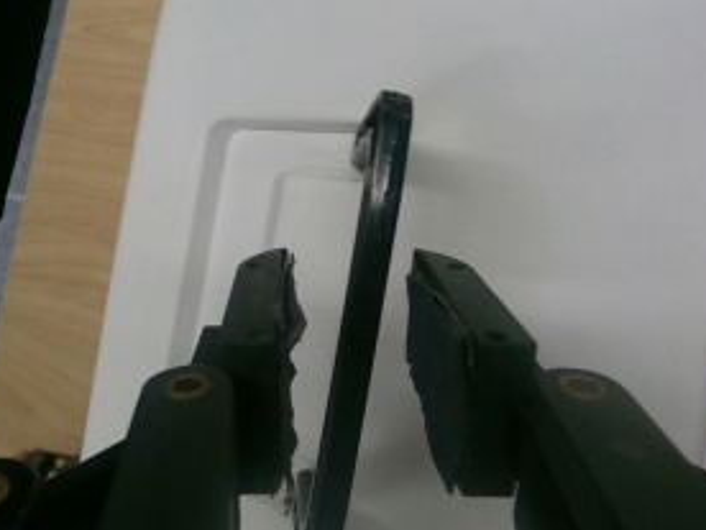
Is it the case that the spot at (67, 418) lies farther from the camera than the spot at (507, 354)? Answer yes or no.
yes
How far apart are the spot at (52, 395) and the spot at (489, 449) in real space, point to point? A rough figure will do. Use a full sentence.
Going straight from the spot at (52, 395) to the spot at (489, 449) covers 41 cm.
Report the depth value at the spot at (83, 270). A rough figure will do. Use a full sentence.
Looking through the camera, the spot at (83, 270) is about 39 cm away.
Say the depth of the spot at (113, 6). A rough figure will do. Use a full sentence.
The camera sees the spot at (113, 6) at a depth of 40 cm.
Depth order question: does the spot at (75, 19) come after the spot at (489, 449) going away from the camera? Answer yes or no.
yes
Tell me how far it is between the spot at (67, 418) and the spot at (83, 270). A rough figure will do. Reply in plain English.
Straight-line distance, the spot at (67, 418) to the spot at (83, 270): 11 cm.
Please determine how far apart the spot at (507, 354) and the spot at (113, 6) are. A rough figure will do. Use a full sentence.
A string stretched from the spot at (507, 354) to the spot at (113, 6) would measure 43 cm.
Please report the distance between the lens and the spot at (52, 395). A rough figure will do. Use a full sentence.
From the lens, the spot at (52, 395) is about 40 cm away.
